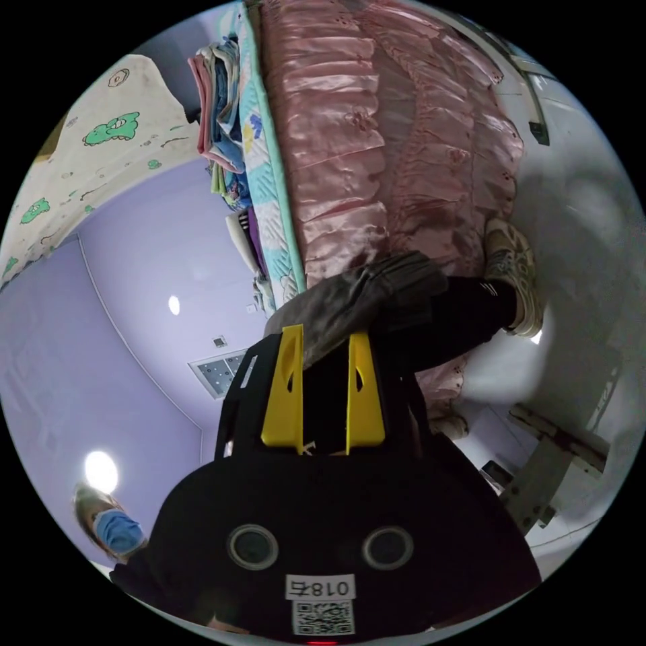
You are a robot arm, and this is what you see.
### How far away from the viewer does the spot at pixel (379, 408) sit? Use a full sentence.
Measured from the camera, the spot at pixel (379, 408) is 0.070m away.

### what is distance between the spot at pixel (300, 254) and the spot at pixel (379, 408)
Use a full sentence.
From the spot at pixel (300, 254) to the spot at pixel (379, 408) it is 0.295m.

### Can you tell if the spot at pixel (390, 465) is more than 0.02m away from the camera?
yes

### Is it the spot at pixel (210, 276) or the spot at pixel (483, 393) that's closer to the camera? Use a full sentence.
Comparing the spot at pixel (210, 276) and the spot at pixel (483, 393), the smaller distance from the camera belongs to the spot at pixel (483, 393).

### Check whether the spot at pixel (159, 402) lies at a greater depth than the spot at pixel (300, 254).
yes

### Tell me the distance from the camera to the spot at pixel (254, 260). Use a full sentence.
In this image, the depth of the spot at pixel (254, 260) is roughly 1.053m.

